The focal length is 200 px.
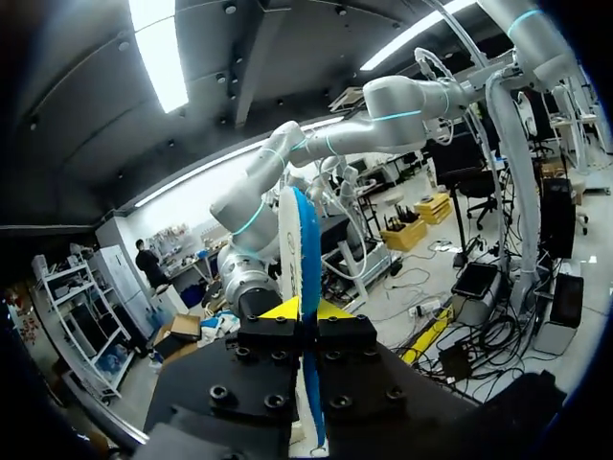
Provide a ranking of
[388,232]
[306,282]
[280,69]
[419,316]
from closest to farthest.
1. [306,282]
2. [419,316]
3. [388,232]
4. [280,69]

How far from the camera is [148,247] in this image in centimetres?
378.4

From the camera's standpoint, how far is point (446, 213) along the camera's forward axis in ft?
7.536

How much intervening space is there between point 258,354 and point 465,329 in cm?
120.6

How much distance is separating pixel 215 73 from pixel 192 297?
4.212 meters

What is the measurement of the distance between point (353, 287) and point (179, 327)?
149.2 cm

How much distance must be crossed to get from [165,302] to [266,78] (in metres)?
4.581

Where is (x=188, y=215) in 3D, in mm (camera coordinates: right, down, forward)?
(-2861, -234, 4222)

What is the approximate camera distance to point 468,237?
1611 mm

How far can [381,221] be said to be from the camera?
2.728m

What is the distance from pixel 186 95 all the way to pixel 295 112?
12.021ft

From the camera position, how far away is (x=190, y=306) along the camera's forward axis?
3405 millimetres

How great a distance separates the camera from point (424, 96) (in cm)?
35.6

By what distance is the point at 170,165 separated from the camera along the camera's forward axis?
144.30 inches

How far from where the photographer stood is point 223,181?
4.547 meters

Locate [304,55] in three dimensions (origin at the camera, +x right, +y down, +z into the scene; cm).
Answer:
(-8.0, -318.7, 280.9)

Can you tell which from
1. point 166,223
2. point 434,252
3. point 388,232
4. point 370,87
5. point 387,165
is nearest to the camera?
point 370,87

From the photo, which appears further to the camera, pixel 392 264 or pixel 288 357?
pixel 392 264

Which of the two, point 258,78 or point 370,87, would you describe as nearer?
point 370,87

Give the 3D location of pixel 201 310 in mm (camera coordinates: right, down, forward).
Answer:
(-1873, 1494, 2976)

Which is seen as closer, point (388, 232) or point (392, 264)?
point (392, 264)

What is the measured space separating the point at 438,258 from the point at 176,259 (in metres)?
5.046

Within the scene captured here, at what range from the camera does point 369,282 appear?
174.8 centimetres
